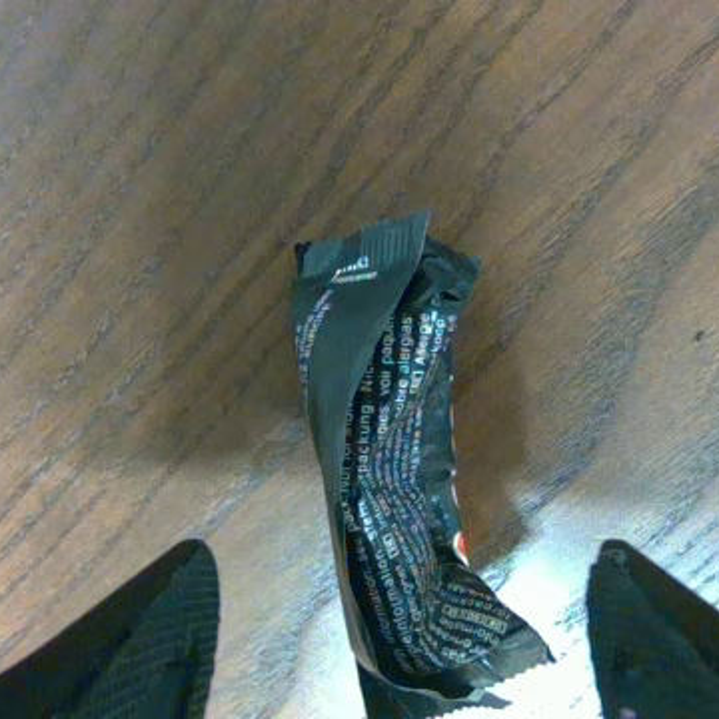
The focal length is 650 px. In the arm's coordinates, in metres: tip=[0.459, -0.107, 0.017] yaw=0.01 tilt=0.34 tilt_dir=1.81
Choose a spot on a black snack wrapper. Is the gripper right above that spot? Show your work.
Black snack wrapper: at (442, 642)
Where the gripper would land: (402, 588)
Gap right in the picture: about 0.006 m
Gap up in the picture: about -0.009 m
Picture right, in the arm's axes = (cos(yaw), sin(yaw)) = (cos(0.01), sin(0.01)) = (1.000, 0.010)
Picture up, in the arm's axes = (-sin(yaw), cos(yaw)) = (-0.010, 1.000)
Move = gap right * picture right + gap up * picture up = 0.006 * (1.000, 0.010) + (-0.009) * (-0.010, 1.000) = (0.006, -0.009) m
Goal = tip + move = (0.459, -0.107) + (0.006, -0.009) = (0.465, -0.116) m
Distance to move = sqrt(0.006^2 + (-0.009)^2) = 0.011 m
Lined up (within 0.02 m)? 0.011 < 0.02, so yes
